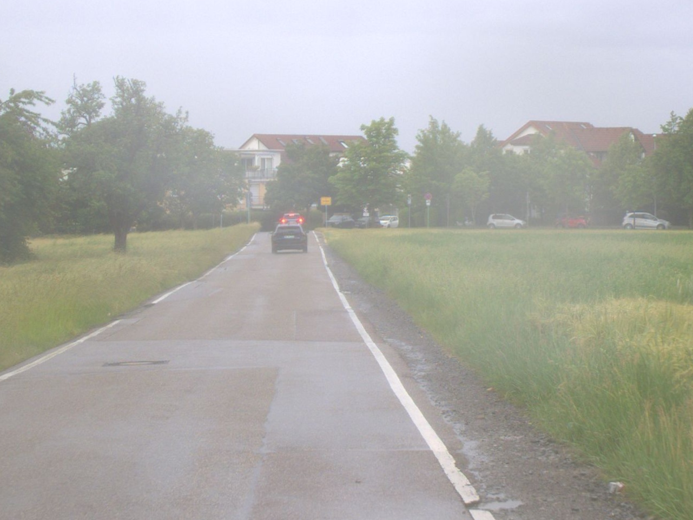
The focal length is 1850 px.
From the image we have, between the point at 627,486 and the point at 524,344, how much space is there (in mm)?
7842

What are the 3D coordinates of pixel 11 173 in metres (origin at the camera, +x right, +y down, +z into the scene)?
(-12.44, -3.18, 68.58)

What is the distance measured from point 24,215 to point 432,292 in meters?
41.3

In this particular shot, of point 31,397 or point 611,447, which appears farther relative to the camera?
point 31,397

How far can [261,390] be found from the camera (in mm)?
17655

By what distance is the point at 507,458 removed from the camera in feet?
41.3

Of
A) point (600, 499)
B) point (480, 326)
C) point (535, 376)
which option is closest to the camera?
point (600, 499)

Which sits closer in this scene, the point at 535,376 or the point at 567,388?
the point at 567,388

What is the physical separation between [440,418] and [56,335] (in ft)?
44.4

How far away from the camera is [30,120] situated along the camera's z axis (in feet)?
234

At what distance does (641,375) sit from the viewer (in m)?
12.2

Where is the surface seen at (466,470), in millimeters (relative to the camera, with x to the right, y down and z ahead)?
(759, 1323, 11745)

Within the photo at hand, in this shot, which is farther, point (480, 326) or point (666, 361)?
point (480, 326)

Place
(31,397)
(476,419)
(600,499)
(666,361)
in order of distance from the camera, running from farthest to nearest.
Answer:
(31,397)
(476,419)
(666,361)
(600,499)

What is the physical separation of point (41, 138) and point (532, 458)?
6126 centimetres

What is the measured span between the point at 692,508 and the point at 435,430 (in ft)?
16.1

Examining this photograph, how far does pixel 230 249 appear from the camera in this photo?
72.6 meters

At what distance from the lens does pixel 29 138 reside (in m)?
70.0

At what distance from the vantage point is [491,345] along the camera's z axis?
2096 centimetres

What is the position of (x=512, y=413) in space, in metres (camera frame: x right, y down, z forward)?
(1.35, 1.24, 15.08)

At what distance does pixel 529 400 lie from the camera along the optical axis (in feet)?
51.9

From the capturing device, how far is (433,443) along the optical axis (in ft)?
42.9

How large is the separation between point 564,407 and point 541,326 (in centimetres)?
436
